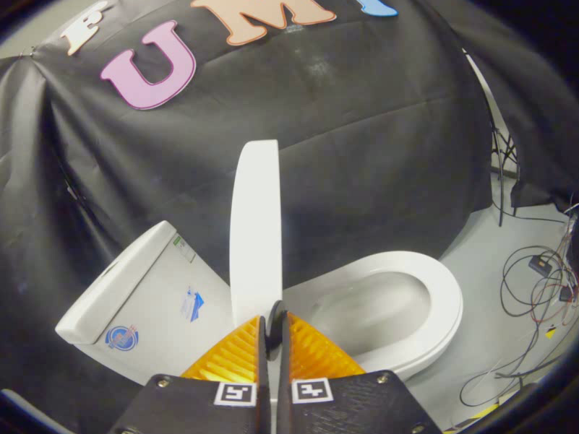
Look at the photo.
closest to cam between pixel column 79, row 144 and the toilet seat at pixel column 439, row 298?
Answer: The toilet seat at pixel column 439, row 298.
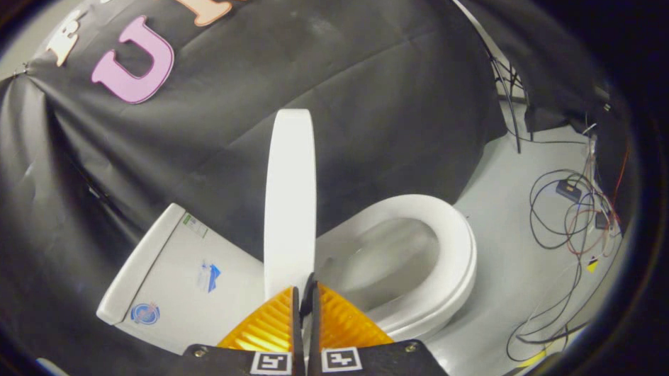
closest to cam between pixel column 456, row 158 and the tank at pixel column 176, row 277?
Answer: The tank at pixel column 176, row 277.
